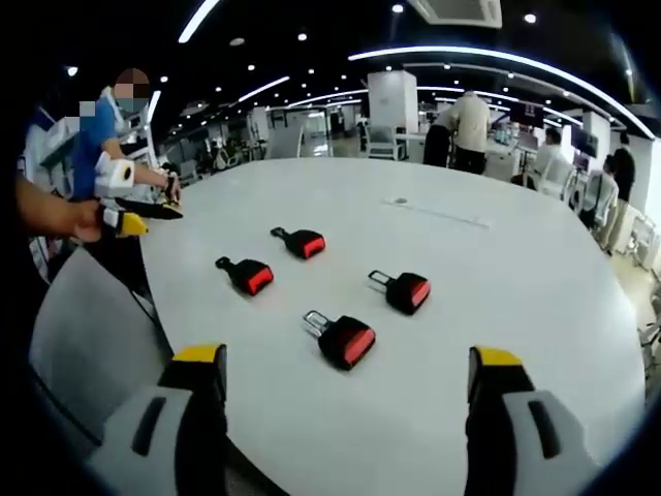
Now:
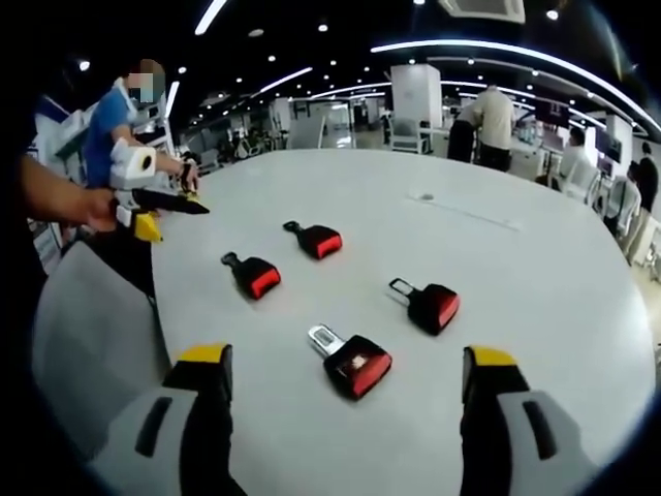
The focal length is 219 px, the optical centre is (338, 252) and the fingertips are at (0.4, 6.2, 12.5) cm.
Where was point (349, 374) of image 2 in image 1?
[340, 348]
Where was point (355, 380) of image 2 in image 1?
[346, 350]
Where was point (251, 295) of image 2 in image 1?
[247, 291]
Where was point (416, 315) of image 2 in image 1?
[393, 299]
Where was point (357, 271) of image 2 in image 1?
[340, 267]
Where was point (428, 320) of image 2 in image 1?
[403, 303]
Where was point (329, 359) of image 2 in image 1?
[322, 337]
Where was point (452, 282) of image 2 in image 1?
[424, 272]
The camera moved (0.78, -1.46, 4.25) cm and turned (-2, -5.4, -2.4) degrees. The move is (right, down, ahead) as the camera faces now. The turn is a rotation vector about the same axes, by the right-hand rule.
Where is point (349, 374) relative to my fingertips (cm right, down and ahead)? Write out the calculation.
In image 1: (340, 348)
Lens distortion: too large to triangulate
Depth ≈ 16.0 cm
Right of the camera ≈ 0.9 cm
Down from the camera ≈ 10.0 cm
From the fingertips = (right, down, depth) − fingertips = (0.9, 10.0, 16.0) − (0.4, 6.2, 12.5) = (0.5, 3.8, 3.5) cm
If I closed now, would that point be between the fingertips? no
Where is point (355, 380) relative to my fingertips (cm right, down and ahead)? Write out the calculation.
In image 1: (346, 350)
Lens distortion: too large to triangulate
Depth ≈ 15.5 cm
Right of the camera ≈ 1.4 cm
Down from the camera ≈ 10.4 cm
From the fingertips = (right, down, depth) − fingertips = (1.4, 10.4, 15.5) − (0.4, 6.2, 12.5) = (1.0, 4.2, 3.0) cm
If I closed now, would that point be between the fingertips? no
